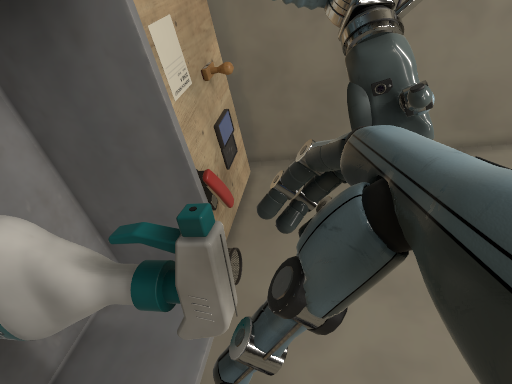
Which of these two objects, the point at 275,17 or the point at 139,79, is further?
the point at 275,17

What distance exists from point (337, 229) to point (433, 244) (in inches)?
1.45

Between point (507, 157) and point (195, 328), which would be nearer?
point (195, 328)

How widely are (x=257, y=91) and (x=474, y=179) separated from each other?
1072 millimetres

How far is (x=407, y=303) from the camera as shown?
69.3 centimetres

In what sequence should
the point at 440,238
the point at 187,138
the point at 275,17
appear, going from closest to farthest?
the point at 440,238
the point at 187,138
the point at 275,17

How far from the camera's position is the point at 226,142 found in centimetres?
95.2

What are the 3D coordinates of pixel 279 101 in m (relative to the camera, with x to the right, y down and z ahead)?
(0.078, -0.301, 1.100)

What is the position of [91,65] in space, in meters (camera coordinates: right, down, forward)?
(-0.152, -0.117, 0.306)

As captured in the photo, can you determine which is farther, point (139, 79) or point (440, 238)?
point (139, 79)

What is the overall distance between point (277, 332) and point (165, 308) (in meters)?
0.11

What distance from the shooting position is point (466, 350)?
0.06 meters

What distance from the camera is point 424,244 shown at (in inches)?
2.98

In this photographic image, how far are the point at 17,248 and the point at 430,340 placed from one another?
26.77 inches

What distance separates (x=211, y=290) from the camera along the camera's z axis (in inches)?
7.62

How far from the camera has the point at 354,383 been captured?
1.947 ft

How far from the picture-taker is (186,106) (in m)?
0.75

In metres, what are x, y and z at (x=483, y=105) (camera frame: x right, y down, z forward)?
(0.678, -0.258, 0.986)

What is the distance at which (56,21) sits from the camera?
286mm

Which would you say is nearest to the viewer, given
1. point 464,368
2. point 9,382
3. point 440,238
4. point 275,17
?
point 440,238

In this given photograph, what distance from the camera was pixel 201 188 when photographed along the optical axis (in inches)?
15.22

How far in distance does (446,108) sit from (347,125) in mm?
294
